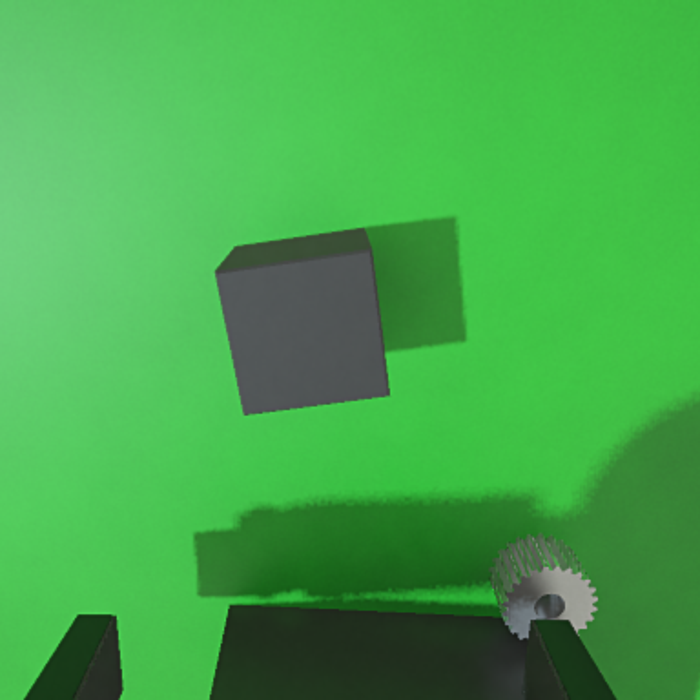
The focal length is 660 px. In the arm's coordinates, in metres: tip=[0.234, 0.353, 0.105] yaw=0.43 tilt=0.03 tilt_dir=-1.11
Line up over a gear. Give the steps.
Gear: pixel (536, 576)
Where the gripper would land: (324, 570)
Offset right in the picture ≈ 0.047 m
Offset up in the picture ≈ 0.009 m
Picture right, in the arm's axes = (cos(yaw), sin(yaw)) = (cos(0.43), sin(0.43)) = (0.909, 0.417)
Picture up, in the arm's axes = (-sin(yaw), cos(yaw)) = (-0.417, 0.909)
Move = offset right × picture right + offset up × picture up = 0.047 × (0.909, 0.417) + 0.009 × (-0.417, 0.909) = (0.039, 0.028) m
Target = tip + move = (0.234, 0.353) + (0.039, 0.028) = (0.273, 0.381) m
Length of the move = √(0.039² + 0.028²) = 0.048 m
Lined up to begin with (within 0.02 m)? 0.048 ≥ 0.02, so no
